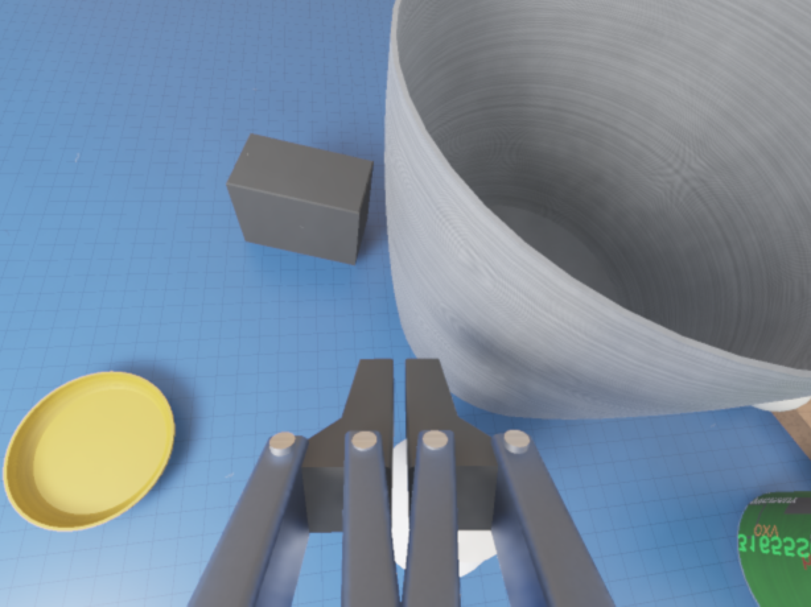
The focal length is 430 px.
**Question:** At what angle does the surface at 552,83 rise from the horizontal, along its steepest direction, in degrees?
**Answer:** 82 degrees

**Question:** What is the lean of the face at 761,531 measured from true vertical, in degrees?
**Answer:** 0 degrees

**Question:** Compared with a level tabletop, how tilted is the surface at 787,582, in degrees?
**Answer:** 90 degrees

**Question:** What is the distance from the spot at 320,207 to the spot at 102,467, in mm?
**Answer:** 166 mm

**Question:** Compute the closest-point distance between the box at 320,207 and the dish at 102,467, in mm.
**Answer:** 99 mm

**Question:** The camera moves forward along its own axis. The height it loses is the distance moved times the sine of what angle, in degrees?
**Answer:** 64 degrees

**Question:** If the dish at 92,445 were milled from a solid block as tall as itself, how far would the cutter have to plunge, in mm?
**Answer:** 10 mm

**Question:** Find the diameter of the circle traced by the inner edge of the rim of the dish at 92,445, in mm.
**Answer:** 68 mm

